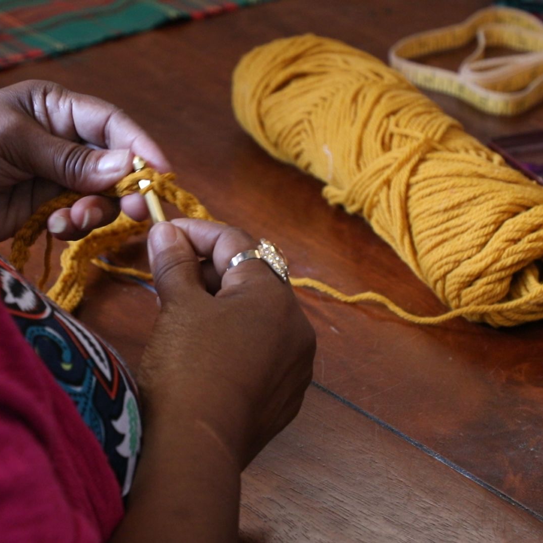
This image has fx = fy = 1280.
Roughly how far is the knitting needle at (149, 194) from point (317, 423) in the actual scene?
5.2 inches.
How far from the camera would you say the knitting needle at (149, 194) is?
23.2 inches.
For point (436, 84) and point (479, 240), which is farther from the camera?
Point (436, 84).
